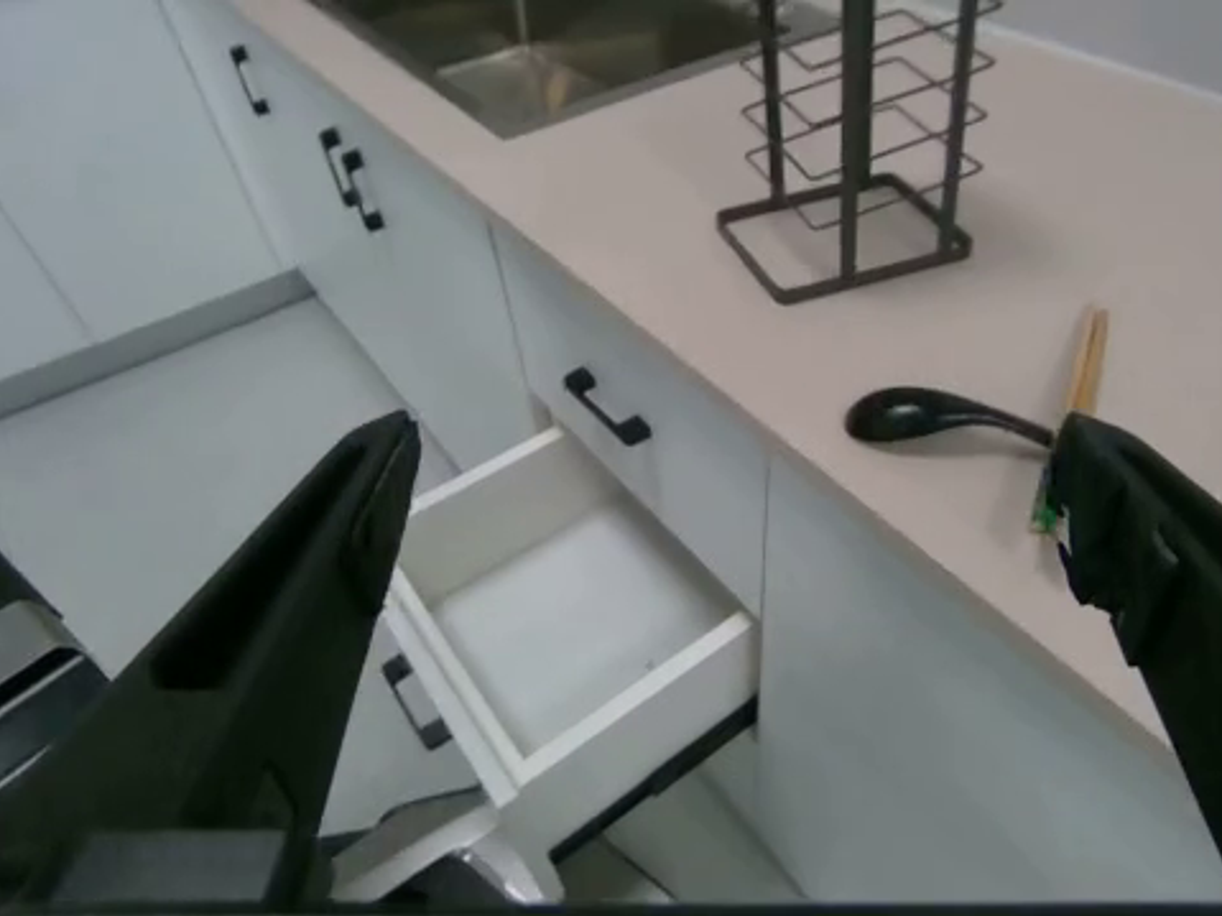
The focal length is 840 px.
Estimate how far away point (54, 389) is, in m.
1.696
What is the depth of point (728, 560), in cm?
63.5
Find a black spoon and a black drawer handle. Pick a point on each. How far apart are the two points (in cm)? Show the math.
Black spoon: pixel (901, 412), depth ~ 44.7 cm
Black drawer handle: pixel (628, 429), depth ~ 65.6 cm
Gap in the image plane ~ 16.1 cm
Depth gap = 65.6 - 44.7 = 20.9 cm
Total distance = sqrt(gap in the image plane**2 + depth gap**2) = sqrt(16.1**2 + 20.9**2) = 26.4 cm
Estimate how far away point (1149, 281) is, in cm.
55.4
